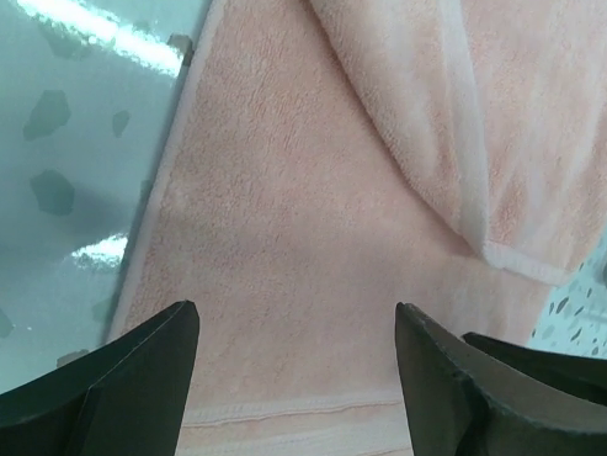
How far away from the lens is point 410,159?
24.5 centimetres

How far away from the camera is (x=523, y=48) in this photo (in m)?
0.27

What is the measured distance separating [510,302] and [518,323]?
35mm

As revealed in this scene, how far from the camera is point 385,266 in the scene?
0.26 metres

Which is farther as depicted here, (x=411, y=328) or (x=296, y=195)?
(x=296, y=195)

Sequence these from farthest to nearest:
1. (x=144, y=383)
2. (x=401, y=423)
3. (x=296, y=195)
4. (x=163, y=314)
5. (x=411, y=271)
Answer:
(x=401, y=423)
(x=411, y=271)
(x=296, y=195)
(x=163, y=314)
(x=144, y=383)

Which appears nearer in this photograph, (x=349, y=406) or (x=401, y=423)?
(x=349, y=406)

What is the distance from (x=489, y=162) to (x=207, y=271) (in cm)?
18.4

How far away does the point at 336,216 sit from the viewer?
9.06 inches

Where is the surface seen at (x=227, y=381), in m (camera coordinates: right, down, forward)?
(-0.036, 0.072, 0.225)

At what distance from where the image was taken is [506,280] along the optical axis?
0.35m

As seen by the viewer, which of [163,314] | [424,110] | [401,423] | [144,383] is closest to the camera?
[144,383]

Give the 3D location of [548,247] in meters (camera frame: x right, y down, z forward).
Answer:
(0.193, 0.015, 0.369)

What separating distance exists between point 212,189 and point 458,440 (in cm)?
13.3

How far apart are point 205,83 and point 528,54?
0.660 feet

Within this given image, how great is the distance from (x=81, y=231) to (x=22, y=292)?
27 millimetres

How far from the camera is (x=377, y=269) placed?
0.26 meters

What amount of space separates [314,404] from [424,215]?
0.12 metres

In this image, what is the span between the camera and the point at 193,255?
7.60 inches

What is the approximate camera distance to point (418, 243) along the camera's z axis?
0.892ft

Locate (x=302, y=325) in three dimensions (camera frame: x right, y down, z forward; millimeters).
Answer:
(0, 49, 241)

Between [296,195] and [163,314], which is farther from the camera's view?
[296,195]

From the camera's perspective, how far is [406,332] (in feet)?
0.42
